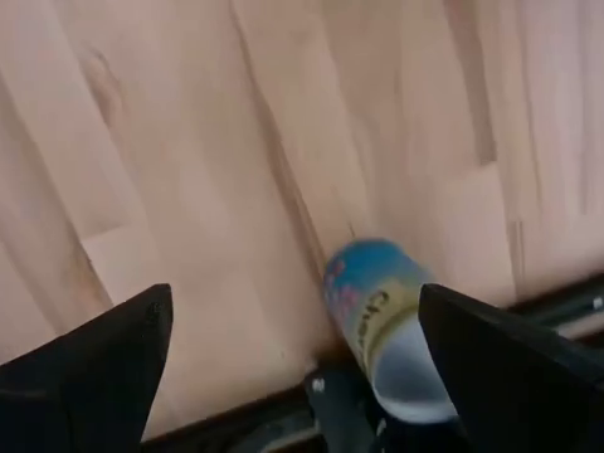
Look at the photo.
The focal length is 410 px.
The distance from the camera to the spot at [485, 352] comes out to 0.085 metres.
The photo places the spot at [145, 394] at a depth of 0.085 metres.
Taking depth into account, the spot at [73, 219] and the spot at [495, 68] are 0.287 metres apart.
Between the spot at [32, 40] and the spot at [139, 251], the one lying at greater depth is the spot at [139, 251].
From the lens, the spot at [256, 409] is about 0.306 metres away.
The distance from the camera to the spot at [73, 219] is 0.243 metres.
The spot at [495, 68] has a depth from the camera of 0.278 metres.
